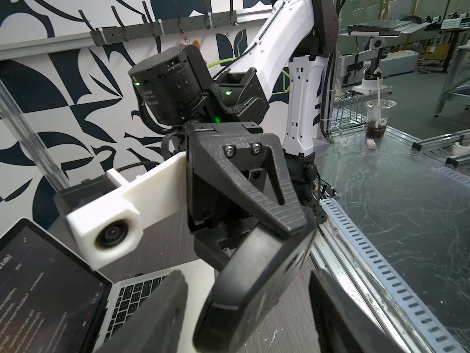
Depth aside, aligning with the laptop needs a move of 30.2 centimetres to the left and 19.8 centimetres down.
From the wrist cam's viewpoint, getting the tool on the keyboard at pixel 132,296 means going down.
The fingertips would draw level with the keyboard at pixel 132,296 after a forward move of 18.3 centimetres.
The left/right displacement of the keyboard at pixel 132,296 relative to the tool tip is 22.5 centimetres to the left.
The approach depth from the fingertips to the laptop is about 11.0 centimetres.
